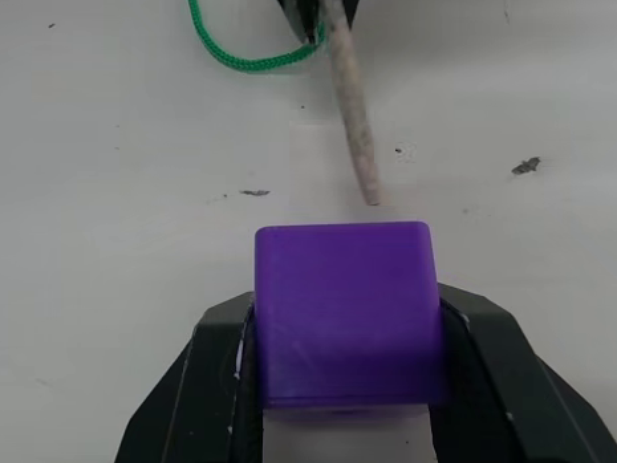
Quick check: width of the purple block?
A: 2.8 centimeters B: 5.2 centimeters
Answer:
A
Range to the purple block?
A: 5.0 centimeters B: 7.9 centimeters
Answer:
B
